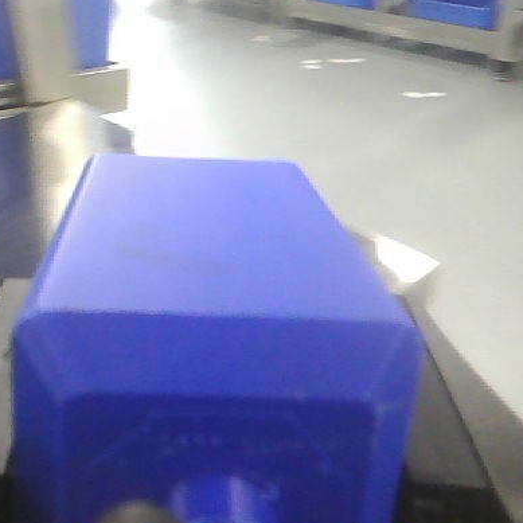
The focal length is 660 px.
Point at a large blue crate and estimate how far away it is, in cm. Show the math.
Location: (217, 355)
Edge pixels: (14, 348), (422, 348)
Apparent span = 422 - 14 = 408 px
Actual span ≈ 4.6 cm
Depth = focal length · actual span / apparent span = 660 · 4.6 / 408 = 7.4 cm
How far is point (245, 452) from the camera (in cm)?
7.1
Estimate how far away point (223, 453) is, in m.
0.071
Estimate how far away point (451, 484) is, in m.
0.072
